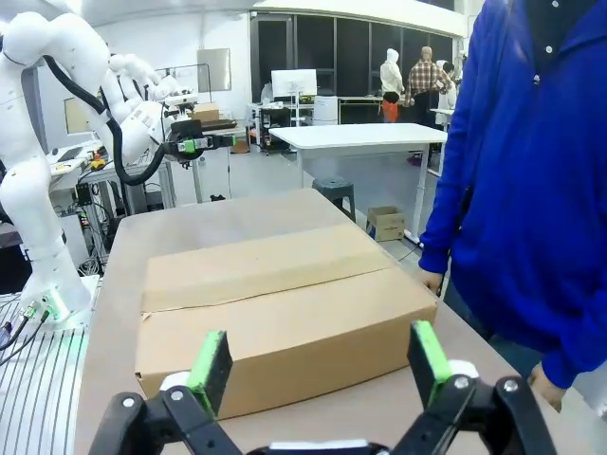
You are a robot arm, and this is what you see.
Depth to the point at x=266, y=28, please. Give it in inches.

179.4 inches.

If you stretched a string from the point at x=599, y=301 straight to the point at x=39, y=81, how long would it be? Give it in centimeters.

612.2 centimeters.

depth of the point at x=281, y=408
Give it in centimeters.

37.9 centimeters.

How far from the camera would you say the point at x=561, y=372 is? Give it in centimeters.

38.1 centimeters.

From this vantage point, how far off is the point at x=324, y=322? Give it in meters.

0.370 meters.

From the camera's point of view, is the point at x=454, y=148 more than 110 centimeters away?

No.

